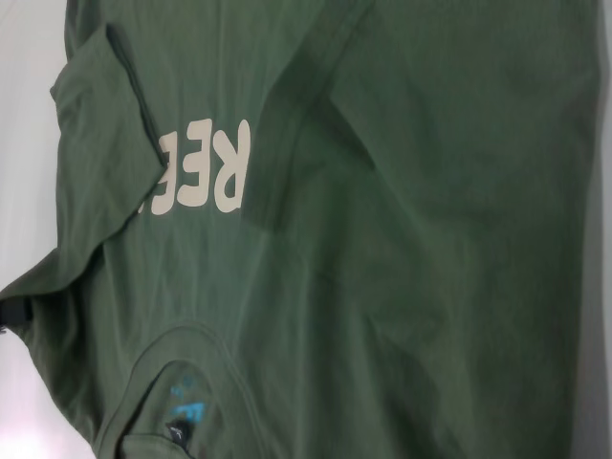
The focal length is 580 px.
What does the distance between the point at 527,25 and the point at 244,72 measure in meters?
0.174

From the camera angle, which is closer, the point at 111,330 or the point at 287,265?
the point at 287,265

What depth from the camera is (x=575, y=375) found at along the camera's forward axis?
178 mm

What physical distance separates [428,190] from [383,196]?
25 millimetres

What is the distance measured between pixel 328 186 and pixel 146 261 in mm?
191

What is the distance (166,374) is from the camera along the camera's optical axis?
1.156 ft

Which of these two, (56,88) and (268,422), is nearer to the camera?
(268,422)

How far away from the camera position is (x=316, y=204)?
0.836 feet

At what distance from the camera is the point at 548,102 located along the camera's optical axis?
0.187m

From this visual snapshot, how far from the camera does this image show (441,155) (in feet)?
0.696

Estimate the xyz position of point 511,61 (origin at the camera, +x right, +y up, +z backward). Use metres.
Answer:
(0.067, 0.057, -0.197)

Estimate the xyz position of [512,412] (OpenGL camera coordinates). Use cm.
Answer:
(6.3, -5.7, -18.4)

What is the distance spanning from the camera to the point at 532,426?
7.12 inches

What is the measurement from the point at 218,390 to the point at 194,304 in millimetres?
58

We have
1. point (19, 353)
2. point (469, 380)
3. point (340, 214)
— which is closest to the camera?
point (469, 380)

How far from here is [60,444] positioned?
19.76 inches

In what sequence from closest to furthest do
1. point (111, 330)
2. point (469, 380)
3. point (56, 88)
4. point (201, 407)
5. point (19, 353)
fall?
point (469, 380) → point (201, 407) → point (111, 330) → point (56, 88) → point (19, 353)

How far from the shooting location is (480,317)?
0.634ft

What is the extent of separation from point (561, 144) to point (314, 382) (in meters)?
0.136

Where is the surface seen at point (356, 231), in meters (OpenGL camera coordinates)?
(0.019, 0.000, -0.242)

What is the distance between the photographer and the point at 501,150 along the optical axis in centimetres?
19.7

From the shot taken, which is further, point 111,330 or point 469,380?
point 111,330

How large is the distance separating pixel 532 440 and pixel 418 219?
8.2 centimetres
